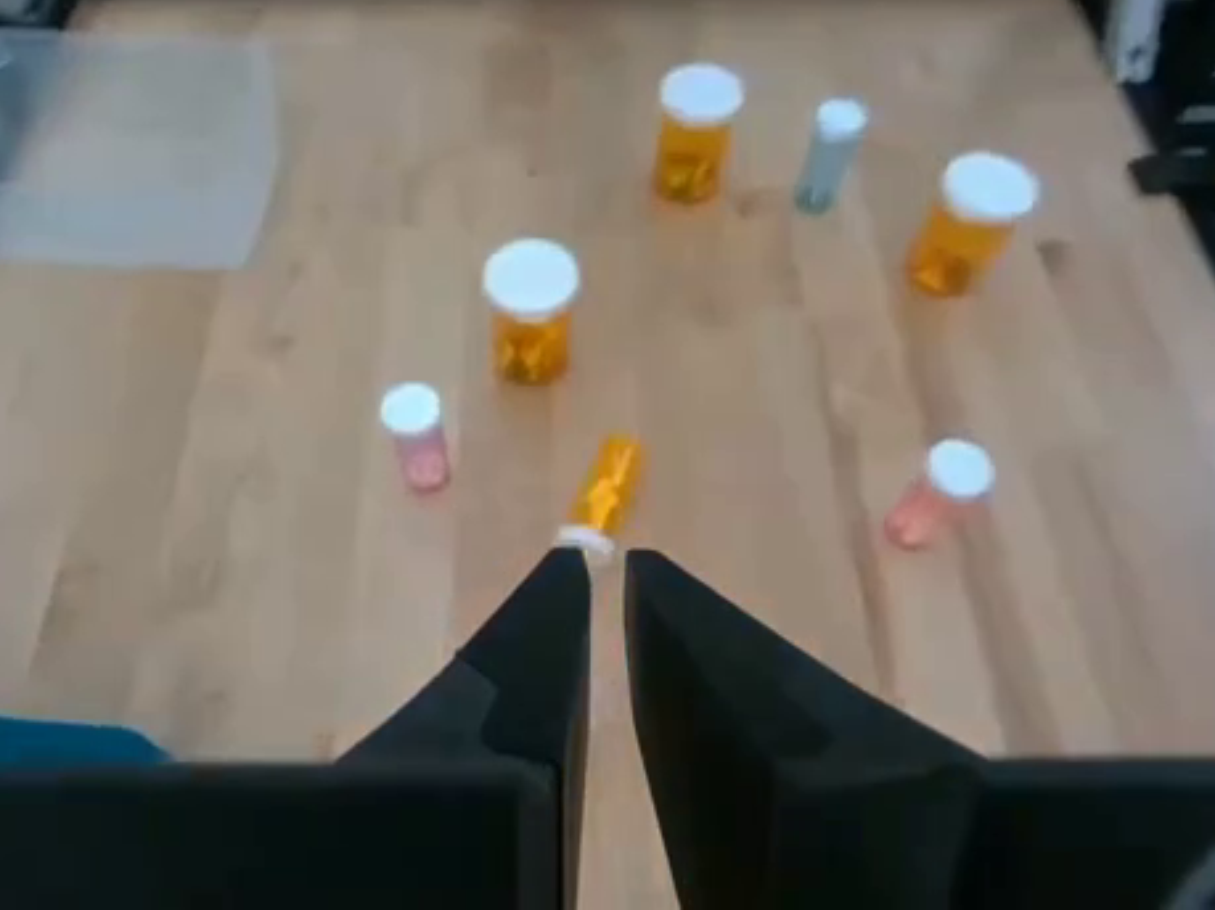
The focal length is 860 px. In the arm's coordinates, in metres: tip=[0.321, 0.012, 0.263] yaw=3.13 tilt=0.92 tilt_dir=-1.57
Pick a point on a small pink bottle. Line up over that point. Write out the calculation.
Small pink bottle: pixel (956, 477)
Spot straight below the gripper: (569, 859)
Gap right in the image ≈ 0.160 m
Gap up in the image ≈ 0.135 m
Image right, in the arm's axes = (cos(yaw), sin(yaw)) = (cos(3.13), sin(3.13)) = (-1.000, 0.012)
Image up, in the arm's axes = (-sin(yaw), cos(yaw)) = (-0.012, -1.000)
Move = gap right × image right + gap up × image up = 0.160 × (-1.000, 0.012) + 0.135 × (-0.012, -1.000) = (-0.162, -0.133) m
Target = tip + move = (0.321, 0.012) + (-0.162, -0.133) = (0.159, -0.121) m
Distance to move = √((-0.162)² + (-0.133)²) = 0.210 m
Lined up before moving (within 0.02 m)? 0.210 ≥ 0.02, so no
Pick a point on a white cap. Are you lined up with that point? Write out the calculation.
White cap: pixel (697, 88)
Spot straight below the gripper: (569, 859)
Gap right in the image ≈ 0.077 m
Gap up in the image ≈ 0.371 m
Image right, in the arm's axes = (cos(yaw), sin(yaw)) = (cos(3.13), sin(3.13)) = (-1.000, 0.012)
Image up, in the arm's axes = (-sin(yaw), cos(yaw)) = (-0.012, -1.000)
Move = gap right × image right + gap up × image up = 0.077 × (-1.000, 0.012) + 0.371 × (-0.012, -1.000) = (-0.081, -0.370) m
Target = tip + move = (0.321, 0.012) + (-0.081, -0.370) = (0.240, -0.358) m
Distance to move = √((-0.081)² + (-0.370)²) = 0.379 m
Lined up (within 0.02 m)? 0.379 ≥ 0.02, so no
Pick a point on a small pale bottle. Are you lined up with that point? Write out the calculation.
Small pale bottle: pixel (837, 125)
Spot straight below the gripper: (569, 859)
Gap right in the image ≈ 0.150 m
Gap up in the image ≈ 0.347 m
Image right, in the arm's axes = (cos(yaw), sin(yaw)) = (cos(3.13), sin(3.13)) = (-1.000, 0.012)
Image up, in the arm's axes = (-sin(yaw), cos(yaw)) = (-0.012, -1.000)
Move = gap right × image right + gap up × image up = 0.150 × (-1.000, 0.012) + 0.347 × (-0.012, -1.000) = (-0.154, -0.345) m
Target = tip + move = (0.321, 0.012) + (-0.154, -0.345) = (0.167, -0.333) m
Distance to move = √((-0.154)² + (-0.345)²) = 0.378 m
Lined up (within 0.02 m)? 0.378 ≥ 0.02, so no
